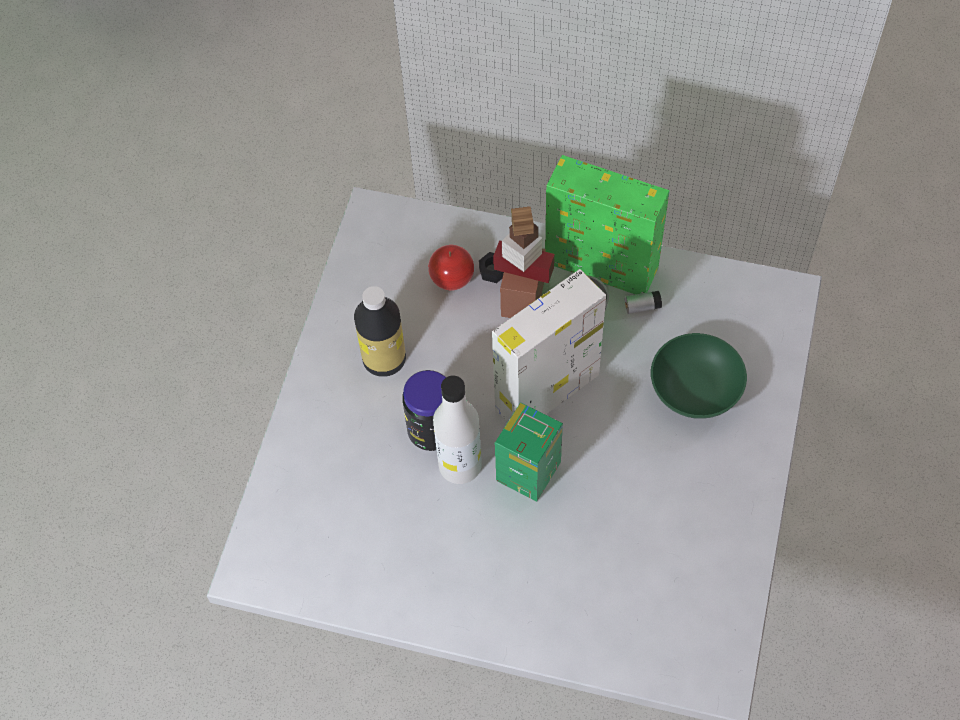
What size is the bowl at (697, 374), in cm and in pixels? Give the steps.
Actual size ≈ 12.9 cm
Endpoints: (666, 343), (730, 407)
Size in the image = √((730 − 666)² + (407 − 343)²) = 91 px
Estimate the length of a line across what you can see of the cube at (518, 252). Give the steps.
Actual size ≈ 5.5 cm
Endpoints: (502, 252), (541, 253)
Size in the image = √((541 − 502)² + (253 − 252)²) = 39 px
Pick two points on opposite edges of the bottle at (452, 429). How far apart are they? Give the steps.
Actual size ≈ 5.9 cm
Endpoints: (434, 431), (479, 428)
Size in the image = √((479 − 434)² + (431 − 428)²) = 45 px
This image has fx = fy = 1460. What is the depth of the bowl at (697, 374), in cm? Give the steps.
Depth = focal length × actual size / size in the image = 1460 × 12.9 / 91 = 207.0 cm
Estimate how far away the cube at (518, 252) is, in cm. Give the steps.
Depth = focal length × actual size / size in the image = 1460 × 5.5 / 39 = 205.9 cm
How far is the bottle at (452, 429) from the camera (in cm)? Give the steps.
Depth = focal length × actual size / size in the image = 1460 × 5.9 / 45 = 191.4 cm
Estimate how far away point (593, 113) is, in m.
2.445
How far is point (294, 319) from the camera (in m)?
3.067
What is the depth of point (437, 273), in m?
2.133
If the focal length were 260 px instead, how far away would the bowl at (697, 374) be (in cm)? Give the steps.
Depth = focal length × actual size / size in the image = 260 × 12.9 / 91 = 36.9 cm
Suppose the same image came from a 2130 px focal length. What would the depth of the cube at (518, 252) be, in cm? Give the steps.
Depth = focal length × actual size / size in the image = 2130 × 5.5 / 39 = 300.4 cm
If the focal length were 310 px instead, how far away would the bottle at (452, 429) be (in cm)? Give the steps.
Depth = focal length × actual size / size in the image = 310 × 5.9 / 45 = 40.6 cm
